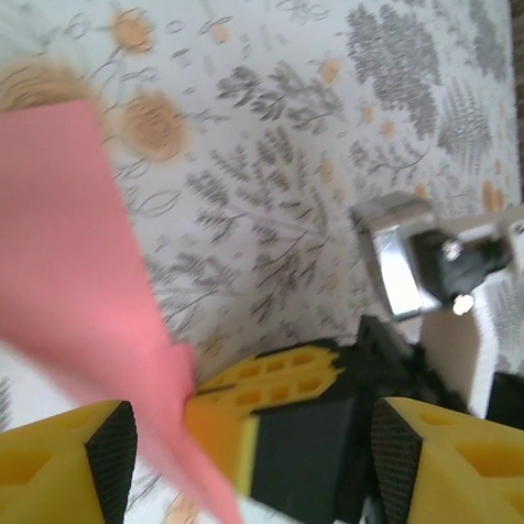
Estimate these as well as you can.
In the pointing direction, the distance still to close between the jaws and the sheet at column 258, row 113 is 163 mm.
In the eye-in-hand camera, the up/down gap between the gripper's aim and the pink paper at column 13, row 240 is 17 mm up.
The pink paper at column 13, row 240 lies ahead of the gripper tips, along the gripper axis, by 58 mm.
Relative to the gripper, the pink paper at column 13, row 240 is on the left.
The gripper is lined up with the sheet at column 258, row 113 once it moves 4 mm to the right and 43 mm up.
